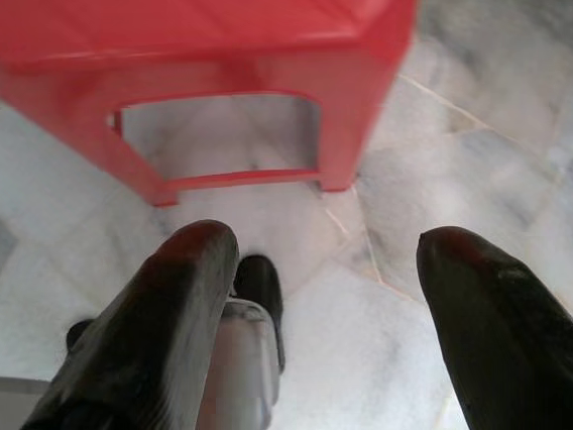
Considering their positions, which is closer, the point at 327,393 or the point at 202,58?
the point at 202,58

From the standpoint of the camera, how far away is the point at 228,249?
5.51 inches

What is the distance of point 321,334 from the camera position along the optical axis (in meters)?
0.64

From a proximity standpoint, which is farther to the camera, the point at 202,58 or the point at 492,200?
the point at 492,200

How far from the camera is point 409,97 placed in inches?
25.70

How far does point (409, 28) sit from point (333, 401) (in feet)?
1.87

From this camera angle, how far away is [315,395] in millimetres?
634

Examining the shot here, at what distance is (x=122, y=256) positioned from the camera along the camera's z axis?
25.52 inches

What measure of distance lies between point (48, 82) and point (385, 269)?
53.2cm

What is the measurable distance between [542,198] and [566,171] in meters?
0.06

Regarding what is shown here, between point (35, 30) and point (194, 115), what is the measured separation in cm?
43.9

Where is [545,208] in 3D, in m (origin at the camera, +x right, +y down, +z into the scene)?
(0.425, -0.011, 0.650)

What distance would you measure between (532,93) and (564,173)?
0.467 ft

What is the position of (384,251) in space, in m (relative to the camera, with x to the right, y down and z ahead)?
(0.157, 0.059, 0.645)

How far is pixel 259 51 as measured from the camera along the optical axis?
21.7 centimetres

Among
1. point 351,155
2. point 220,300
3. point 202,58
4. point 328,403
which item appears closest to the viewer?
point 220,300

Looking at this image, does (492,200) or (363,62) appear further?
(492,200)

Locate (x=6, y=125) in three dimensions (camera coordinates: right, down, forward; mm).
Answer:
(-451, -144, 656)

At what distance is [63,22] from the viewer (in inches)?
8.48

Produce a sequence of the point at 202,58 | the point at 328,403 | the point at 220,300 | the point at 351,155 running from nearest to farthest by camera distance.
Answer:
the point at 220,300, the point at 202,58, the point at 351,155, the point at 328,403

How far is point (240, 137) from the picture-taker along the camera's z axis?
2.128 ft

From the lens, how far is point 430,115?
652mm

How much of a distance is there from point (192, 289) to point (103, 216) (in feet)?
2.08
